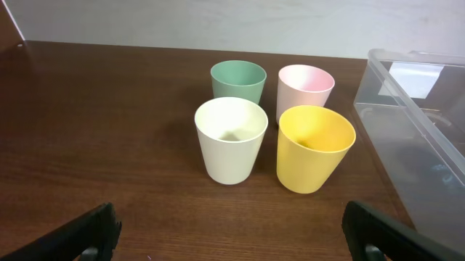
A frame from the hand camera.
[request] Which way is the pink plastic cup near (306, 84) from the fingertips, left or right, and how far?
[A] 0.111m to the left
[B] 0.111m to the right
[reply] [B]
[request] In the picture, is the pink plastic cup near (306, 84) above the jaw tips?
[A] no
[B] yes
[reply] [B]
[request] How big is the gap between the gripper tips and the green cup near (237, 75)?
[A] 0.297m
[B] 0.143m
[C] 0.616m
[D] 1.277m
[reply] [A]
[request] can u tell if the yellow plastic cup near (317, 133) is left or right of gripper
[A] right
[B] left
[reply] [A]
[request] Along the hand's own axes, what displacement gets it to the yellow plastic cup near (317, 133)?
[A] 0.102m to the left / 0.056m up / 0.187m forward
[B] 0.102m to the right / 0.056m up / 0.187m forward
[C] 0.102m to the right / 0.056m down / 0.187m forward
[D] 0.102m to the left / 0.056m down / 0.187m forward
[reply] [C]
